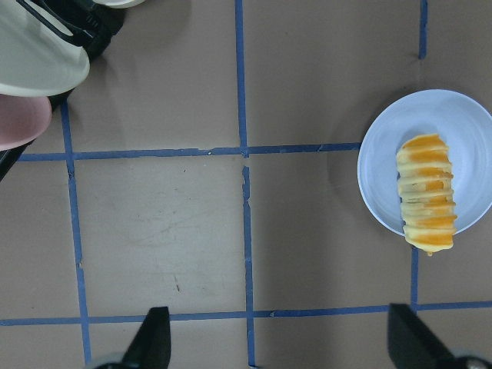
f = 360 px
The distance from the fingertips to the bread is 358 mm.
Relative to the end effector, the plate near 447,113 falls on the right.
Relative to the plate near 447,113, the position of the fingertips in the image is lower.
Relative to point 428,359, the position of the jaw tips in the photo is higher.
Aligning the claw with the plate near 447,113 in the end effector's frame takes 254 mm right and 118 mm up.
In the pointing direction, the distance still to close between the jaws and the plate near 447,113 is 339 mm.
